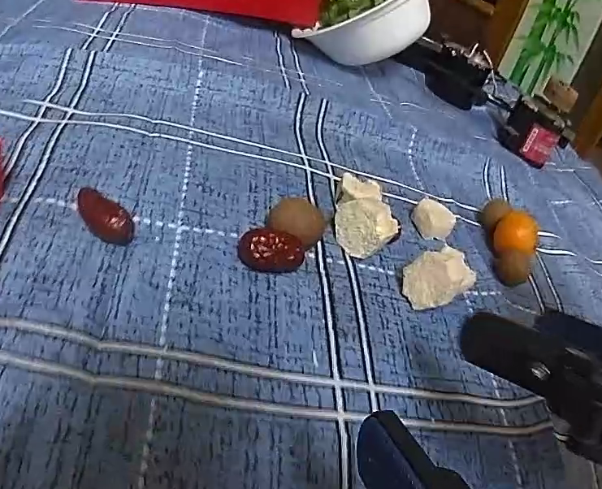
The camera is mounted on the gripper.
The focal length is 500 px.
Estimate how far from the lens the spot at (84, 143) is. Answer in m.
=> 0.235 metres
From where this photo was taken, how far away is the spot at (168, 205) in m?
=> 0.223 metres
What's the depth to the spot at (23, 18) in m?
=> 0.335 metres
